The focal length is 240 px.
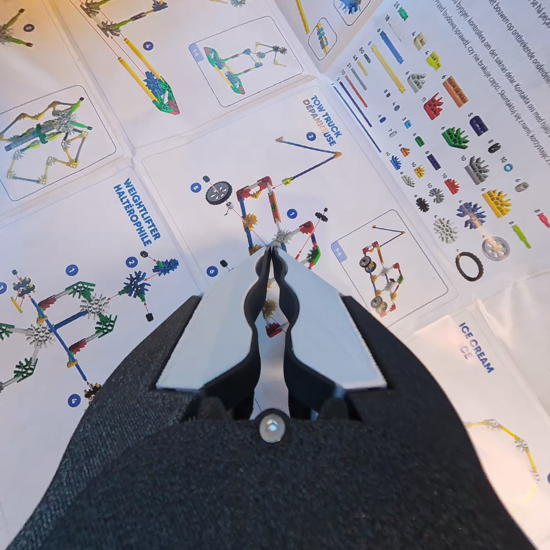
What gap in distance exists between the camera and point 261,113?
166 mm

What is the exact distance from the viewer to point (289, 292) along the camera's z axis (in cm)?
10.1

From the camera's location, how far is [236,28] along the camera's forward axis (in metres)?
0.171

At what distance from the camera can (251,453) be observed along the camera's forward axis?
48 millimetres

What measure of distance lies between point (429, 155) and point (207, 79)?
0.523ft

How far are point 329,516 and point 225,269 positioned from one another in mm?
126

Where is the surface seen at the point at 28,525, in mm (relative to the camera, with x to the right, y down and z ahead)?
(-44, 44, 43)

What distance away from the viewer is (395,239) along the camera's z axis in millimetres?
160

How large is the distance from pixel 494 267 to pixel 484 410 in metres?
0.088

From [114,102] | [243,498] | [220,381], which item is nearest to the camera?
[243,498]

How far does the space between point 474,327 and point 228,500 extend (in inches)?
6.90

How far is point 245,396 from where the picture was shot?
76 millimetres

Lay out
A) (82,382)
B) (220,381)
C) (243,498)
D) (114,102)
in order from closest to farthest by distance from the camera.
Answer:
(243,498) → (220,381) → (82,382) → (114,102)

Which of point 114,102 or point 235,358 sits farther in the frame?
point 114,102

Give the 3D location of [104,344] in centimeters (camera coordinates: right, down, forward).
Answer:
(-10.0, 4.1, 14.1)

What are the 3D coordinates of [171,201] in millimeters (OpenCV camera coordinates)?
(-67, -48, 154)

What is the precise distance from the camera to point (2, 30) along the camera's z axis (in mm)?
159

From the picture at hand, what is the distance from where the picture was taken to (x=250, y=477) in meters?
0.045

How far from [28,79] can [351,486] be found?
267 millimetres

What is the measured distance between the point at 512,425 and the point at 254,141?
0.241m

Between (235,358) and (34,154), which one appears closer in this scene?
(235,358)

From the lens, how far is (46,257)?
0.472 ft
